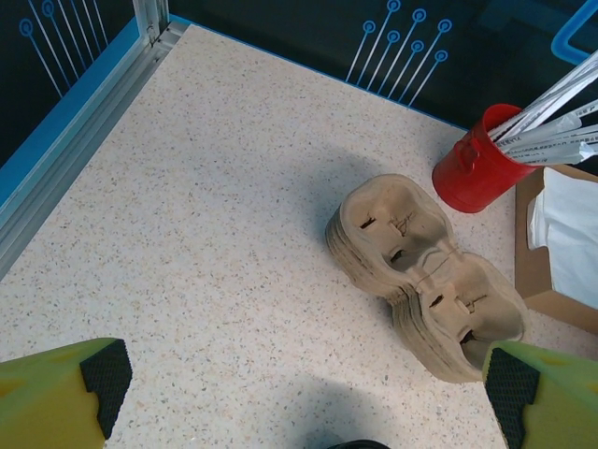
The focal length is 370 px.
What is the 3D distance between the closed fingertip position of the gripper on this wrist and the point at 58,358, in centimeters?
5.6

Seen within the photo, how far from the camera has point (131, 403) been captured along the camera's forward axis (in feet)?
1.061

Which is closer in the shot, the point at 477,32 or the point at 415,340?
the point at 415,340

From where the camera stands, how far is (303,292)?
40.4 cm

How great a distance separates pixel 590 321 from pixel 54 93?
2.347ft

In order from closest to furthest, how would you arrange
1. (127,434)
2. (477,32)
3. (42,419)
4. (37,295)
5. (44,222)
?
(42,419) < (127,434) < (37,295) < (44,222) < (477,32)

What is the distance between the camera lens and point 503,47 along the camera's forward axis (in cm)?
48.3

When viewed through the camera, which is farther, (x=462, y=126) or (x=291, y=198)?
(x=462, y=126)

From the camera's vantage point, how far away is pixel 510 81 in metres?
0.519

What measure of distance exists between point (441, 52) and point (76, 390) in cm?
57.4

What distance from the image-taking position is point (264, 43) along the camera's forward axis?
1.884ft

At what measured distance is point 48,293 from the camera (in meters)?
0.348

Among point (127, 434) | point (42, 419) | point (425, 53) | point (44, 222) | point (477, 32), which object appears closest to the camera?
point (42, 419)

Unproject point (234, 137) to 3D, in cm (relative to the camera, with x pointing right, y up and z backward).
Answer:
(-8.5, 11.3, -47.7)

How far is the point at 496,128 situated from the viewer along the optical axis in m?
0.454

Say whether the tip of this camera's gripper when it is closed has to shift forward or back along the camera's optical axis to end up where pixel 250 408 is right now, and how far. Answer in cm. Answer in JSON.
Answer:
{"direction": "forward", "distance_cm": 24.9}

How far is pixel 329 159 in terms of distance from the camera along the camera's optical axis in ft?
1.627

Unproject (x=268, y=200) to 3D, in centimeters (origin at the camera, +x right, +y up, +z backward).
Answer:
(-3.7, 2.9, -44.7)

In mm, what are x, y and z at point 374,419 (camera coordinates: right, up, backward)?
(75, -195, -361)

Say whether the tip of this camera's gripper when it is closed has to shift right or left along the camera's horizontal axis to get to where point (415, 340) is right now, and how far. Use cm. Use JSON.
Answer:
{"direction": "right", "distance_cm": 10.9}

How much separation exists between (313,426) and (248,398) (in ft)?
0.224

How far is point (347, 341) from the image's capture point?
0.390 meters

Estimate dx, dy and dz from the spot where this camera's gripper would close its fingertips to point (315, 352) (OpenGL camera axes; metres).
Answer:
(0.016, -0.099, -0.286)

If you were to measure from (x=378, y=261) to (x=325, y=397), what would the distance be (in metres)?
0.147

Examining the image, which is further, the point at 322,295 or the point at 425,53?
the point at 425,53

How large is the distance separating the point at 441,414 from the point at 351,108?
1.373ft
